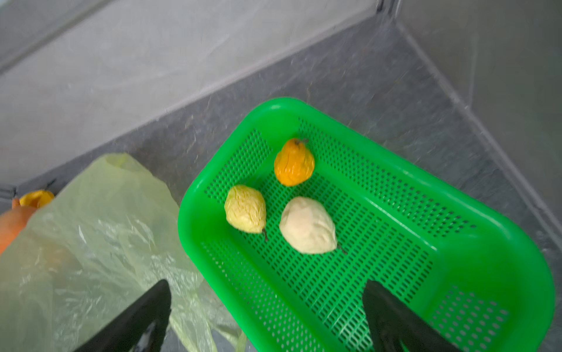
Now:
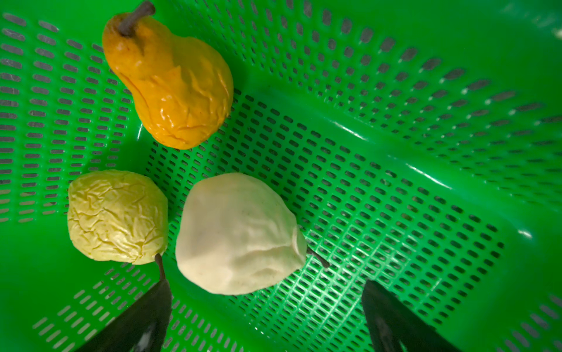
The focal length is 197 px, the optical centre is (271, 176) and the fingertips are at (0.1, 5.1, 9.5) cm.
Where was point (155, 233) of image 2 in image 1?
[264, 218]
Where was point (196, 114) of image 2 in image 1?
[301, 172]
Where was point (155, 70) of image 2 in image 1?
[298, 154]
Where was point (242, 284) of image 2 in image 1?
[311, 247]
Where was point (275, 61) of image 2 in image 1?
[334, 162]
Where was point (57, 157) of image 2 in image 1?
[232, 174]
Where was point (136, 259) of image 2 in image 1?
[255, 226]
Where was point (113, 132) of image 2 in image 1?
[250, 171]
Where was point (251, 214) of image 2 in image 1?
[319, 218]
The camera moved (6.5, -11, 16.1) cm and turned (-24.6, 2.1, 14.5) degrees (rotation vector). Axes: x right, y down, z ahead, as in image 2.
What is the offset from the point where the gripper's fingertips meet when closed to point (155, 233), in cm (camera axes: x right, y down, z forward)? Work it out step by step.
Same point in image 1: (264, 218)
Lens distortion: small
Corrected for the turn = (264, 218) rotated by (24.6, -2.1, -14.5) degrees = (257, 134)
Disparity in x = 257 − 155 = 102 px
Pixels from centre = 257 − 271 = -14 px
Depth = (focal length × move right − pixels from centre × move ahead) / disparity = (197 × 6.5 − (-14) × 16.1) / 102 = (1280.5 − (-225.4)) / 102 = 1505.9 / 102 = 14.8 cm
Right of the camera ≈ -8.7 cm
Down from the camera ≈ 4.0 cm
From the fingertips = (right, down, depth) − fingertips = (-8.7, 4.0, 14.8) − (0.1, 5.1, 9.5) = (-8.8, -1.1, 5.3) cm
Between the fingers? no
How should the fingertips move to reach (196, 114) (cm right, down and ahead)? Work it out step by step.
Same point in image 1: (301, 172)
Lens distortion: small
Corrected for the turn = (301, 172) rotated by (24.6, -2.1, -14.5) degrees = (283, 74)
Disparity in x = 283 − 196 = 87 px
Pixels from centre = 283 − 271 = 12 px
Depth = (focal length × move right − pixels from centre × move ahead) / disparity = (197 × 6.5 − 12 × 16.1) / 87 = (1280.5 − 193.2) / 87 = 1087.3 / 87 = 12.5 cm
Right of the camera ≈ -4.7 cm
Down from the camera ≈ -3.7 cm
From the fingertips = (right, down, depth) − fingertips = (-4.7, -3.7, 12.5) − (0.1, 5.1, 9.5) = (-4.8, -8.8, 3.0) cm
Between the fingers? no
